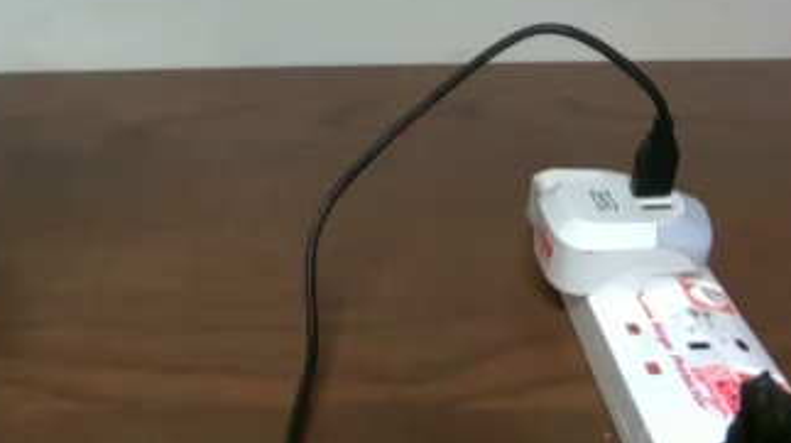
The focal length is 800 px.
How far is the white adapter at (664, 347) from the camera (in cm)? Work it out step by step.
True size ≈ 6.2 cm
Edges: (596, 378), (737, 315)
Size in pixels = √((737 - 596)² + (378 - 315)²) = 154 px
Distance from the camera = focal length · true size / size in pixels = 800 · 6.2 / 154 = 32.2 cm
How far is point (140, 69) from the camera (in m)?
0.620
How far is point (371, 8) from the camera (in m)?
0.587
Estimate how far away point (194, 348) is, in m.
0.353
